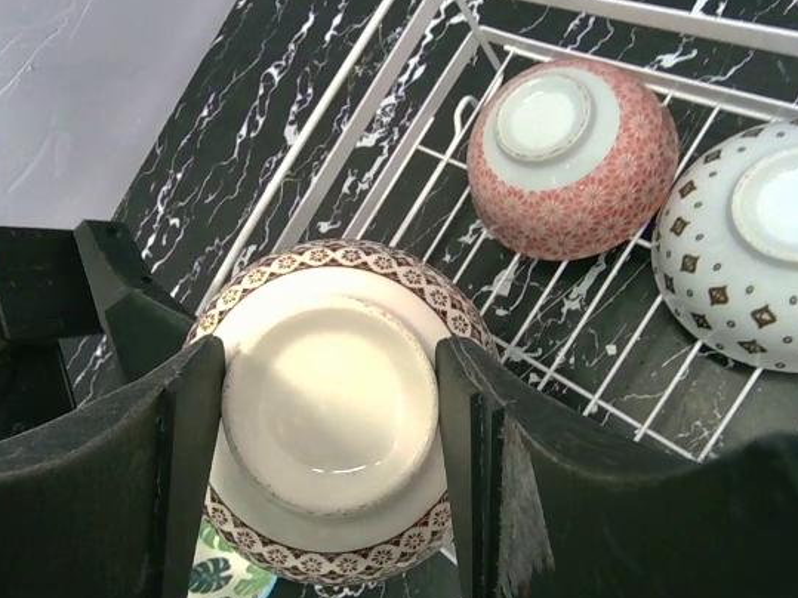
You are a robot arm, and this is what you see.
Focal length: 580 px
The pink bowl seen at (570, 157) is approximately 10.6cm in width.
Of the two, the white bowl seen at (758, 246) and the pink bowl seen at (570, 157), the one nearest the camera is the white bowl.
